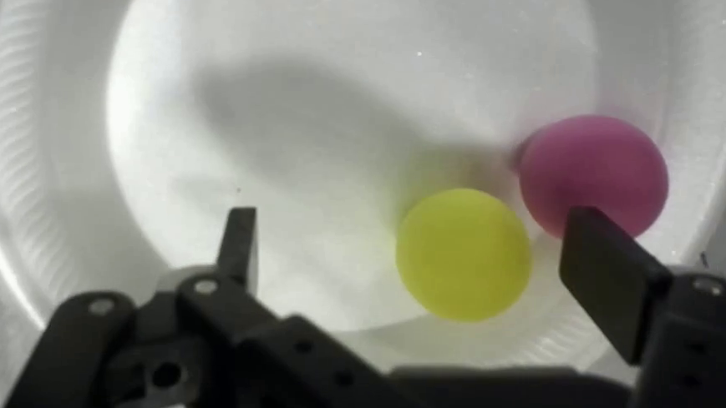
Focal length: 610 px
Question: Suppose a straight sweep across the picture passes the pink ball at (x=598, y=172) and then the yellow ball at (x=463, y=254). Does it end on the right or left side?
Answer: left

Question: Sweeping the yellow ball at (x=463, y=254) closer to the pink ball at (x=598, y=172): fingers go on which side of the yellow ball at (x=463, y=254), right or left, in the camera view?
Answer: left

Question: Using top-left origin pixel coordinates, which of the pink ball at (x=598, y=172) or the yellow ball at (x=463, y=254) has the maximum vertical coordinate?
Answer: the yellow ball

